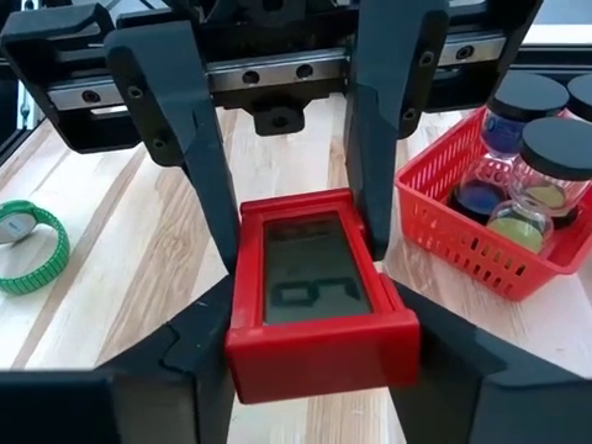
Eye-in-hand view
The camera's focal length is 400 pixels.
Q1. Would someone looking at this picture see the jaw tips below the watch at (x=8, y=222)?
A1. yes

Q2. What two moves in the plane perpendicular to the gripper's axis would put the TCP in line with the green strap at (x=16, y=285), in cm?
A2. 18.8 centimetres left / 8.2 centimetres down

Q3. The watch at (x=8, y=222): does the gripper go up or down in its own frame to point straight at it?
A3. down

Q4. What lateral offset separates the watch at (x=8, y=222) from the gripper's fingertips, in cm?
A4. 21.0 centimetres left

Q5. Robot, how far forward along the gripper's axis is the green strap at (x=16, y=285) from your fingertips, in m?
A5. 0.149 metres

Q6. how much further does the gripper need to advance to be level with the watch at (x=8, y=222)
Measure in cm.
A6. 18.7 centimetres

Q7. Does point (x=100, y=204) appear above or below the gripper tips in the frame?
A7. above

